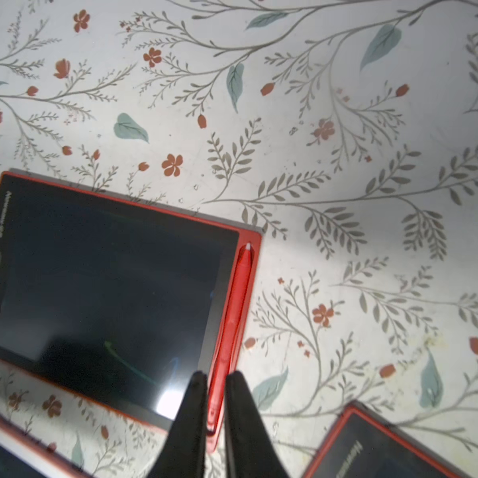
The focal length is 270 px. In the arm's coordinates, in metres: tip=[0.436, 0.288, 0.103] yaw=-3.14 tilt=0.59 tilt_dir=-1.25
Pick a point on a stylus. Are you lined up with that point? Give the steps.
Stylus: at (235, 306)
Where the gripper would land: (249, 328)
Offset right in the picture ≈ -0.008 m
Offset up in the picture ≈ 0.014 m
Picture right, in the arm's axes = (cos(yaw), sin(yaw)) = (cos(-3.14), sin(-3.14)) = (-1.000, -0.002)
Picture up, in the arm's axes = (-sin(yaw), cos(yaw)) = (0.002, -1.000)
Move = offset right × picture right + offset up × picture up = -0.008 × (-1.000, -0.002) + 0.014 × (0.002, -1.000) = (0.008, -0.014) m
New position = tip + move = (0.436, 0.288) + (0.008, -0.014) = (0.444, 0.274) m
Distance to move = √(0.008² + (-0.014)²) = 0.016 m
Lined up (within 0.02 m)? 0.016 < 0.02, so yes
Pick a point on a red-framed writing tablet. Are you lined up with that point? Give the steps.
Red-framed writing tablet: at (106, 297)
Where the gripper would land: (249, 328)
Offset right in the picture ≈ -0.107 m
Offset up in the picture ≈ 0.016 m
Picture right, in the arm's axes = (cos(yaw), sin(yaw)) = (cos(-3.14), sin(-3.14)) = (-1.000, -0.002)
Picture up, in the arm's axes = (-sin(yaw), cos(yaw)) = (0.002, -1.000)
Move = offset right × picture right + offset up × picture up = -0.107 × (-1.000, -0.002) + 0.016 × (0.002, -1.000) = (0.107, -0.016) m
New position = tip + move = (0.436, 0.288) + (0.107, -0.016) = (0.543, 0.272) m
Distance to move = √(0.107² + (-0.016)²) = 0.108 m
Lined up (within 0.02 m)? 0.108 ≥ 0.02, so no
